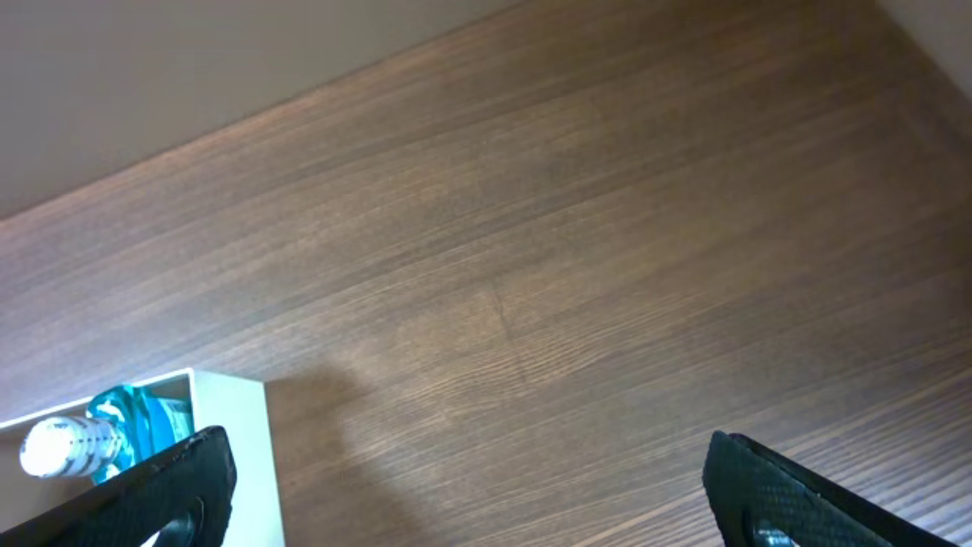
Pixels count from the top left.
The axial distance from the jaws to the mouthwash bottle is 16.9 centimeters.
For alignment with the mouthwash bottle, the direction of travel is left.
